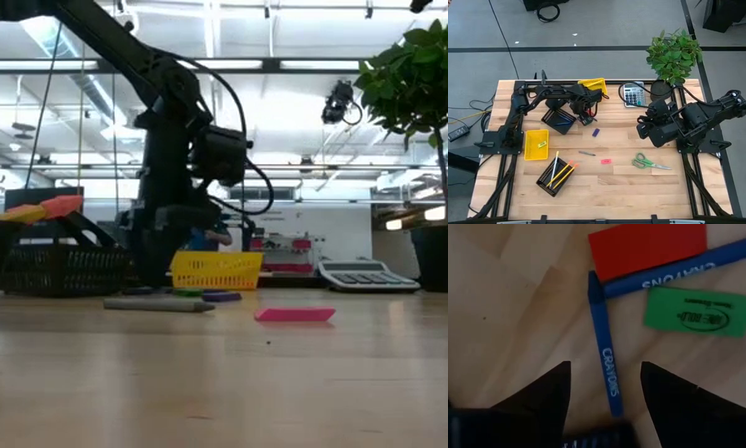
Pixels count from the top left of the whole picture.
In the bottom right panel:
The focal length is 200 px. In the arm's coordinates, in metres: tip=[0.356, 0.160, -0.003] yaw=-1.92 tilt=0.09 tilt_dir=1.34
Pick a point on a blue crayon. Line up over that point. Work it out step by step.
Blue crayon: at (603, 348)
Going straight down, the gripper lands at: (610, 370)
Offset right in the image ≈ -0.004 m
Offset up in the image ≈ 0.013 m
Image right, in the arm's axes = (cos(yaw), sin(yaw)) = (cos(-1.92), sin(-1.92)) = (-0.342, -0.940)
Image up, in the arm's axes = (-sin(yaw), cos(yaw)) = (0.940, -0.342)
Move = offset right * image right + offset up * image up = -0.004 * (-0.342, -0.940) + 0.013 * (0.940, -0.342) = (0.014, -0.001) m
Target = tip + move = (0.356, 0.160) + (0.014, -0.001) = (0.370, 0.159) m
Distance to move = sqrt(0.014^2 + (-0.001)^2) = 0.014 m
Lined up to begin with (within 0.02 m)? 0.014 < 0.02, so yes
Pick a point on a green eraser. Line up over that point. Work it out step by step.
Green eraser: at (700, 313)
Going straight down, the gripper lands at: (610, 370)
Offset right in the image ≈ 0.042 m
Offset up in the image ≈ 0.033 m
Image right, in the arm's axes = (cos(yaw), sin(yaw)) = (cos(-1.92), sin(-1.92)) = (-0.342, -0.940)
Image up, in the arm's axes = (-sin(yaw), cos(yaw)) = (0.940, -0.342)
Move = offset right * image right + offset up * image up = 0.042 * (-0.342, -0.940) + 0.033 * (0.940, -0.342) = (0.017, -0.051) m
Target = tip + move = (0.356, 0.160) + (0.017, -0.051) = (0.373, 0.109) m
Distance to move = sqrt(0.017^2 + (-0.051)^2) = 0.054 m
Lined up to begin with (within 0.02 m)? 0.054 >= 0.02, so no
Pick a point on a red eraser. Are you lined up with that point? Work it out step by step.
Red eraser: at (647, 247)
Going straight down, the gripper lands at: (610, 370)
Offset right in the image ≈ 0.014 m
Offset up in the image ≈ 0.063 m
Image right, in the arm's axes = (cos(yaw), sin(yaw)) = (cos(-1.92), sin(-1.92)) = (-0.342, -0.940)
Image up, in the arm's axes = (-sin(yaw), cos(yaw)) = (0.940, -0.342)
Move = offset right * image right + offset up * image up = 0.014 * (-0.342, -0.940) + 0.063 * (0.940, -0.342) = (0.054, -0.035) m
Target = tip + move = (0.356, 0.160) + (0.054, -0.035) = (0.410, 0.125) m
Distance to move = sqrt(0.054^2 + (-0.035)^2) = 0.064 m
Lined up (within 0.02 m)? 0.064 >= 0.02, so no
